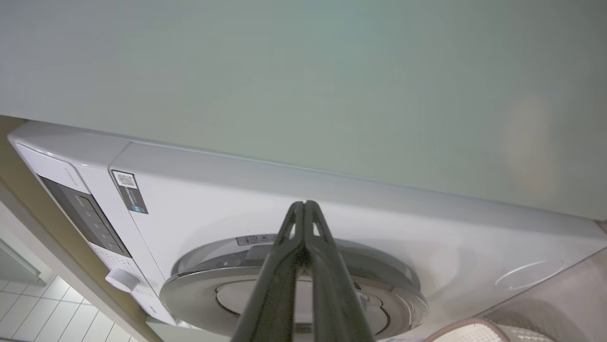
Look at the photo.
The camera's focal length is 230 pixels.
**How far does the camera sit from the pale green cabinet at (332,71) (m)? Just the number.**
0.194

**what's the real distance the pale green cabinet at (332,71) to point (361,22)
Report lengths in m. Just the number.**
0.039

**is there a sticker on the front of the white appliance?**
yes, there is

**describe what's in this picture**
a gripper's dark fingers point at a white front-loading appliance seen sideways, with a pale greenish panel next to it and white tiles in the corner.

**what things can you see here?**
washing machine, pale smooth panel, gripper fingers, floor tiles, part of a woven-looking item

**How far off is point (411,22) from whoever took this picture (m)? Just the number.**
0.170

